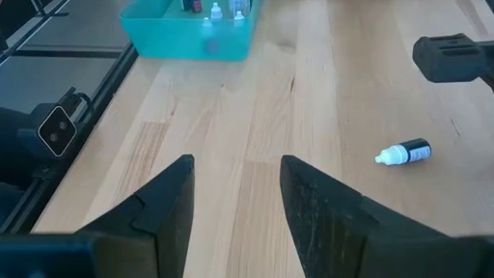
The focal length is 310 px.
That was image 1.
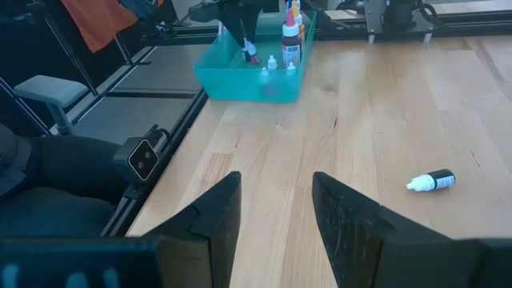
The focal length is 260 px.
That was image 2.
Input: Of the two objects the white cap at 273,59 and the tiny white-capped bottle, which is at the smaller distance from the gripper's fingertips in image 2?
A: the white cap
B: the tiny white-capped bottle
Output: B
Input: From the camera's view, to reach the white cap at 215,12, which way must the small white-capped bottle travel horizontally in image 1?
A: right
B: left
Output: B
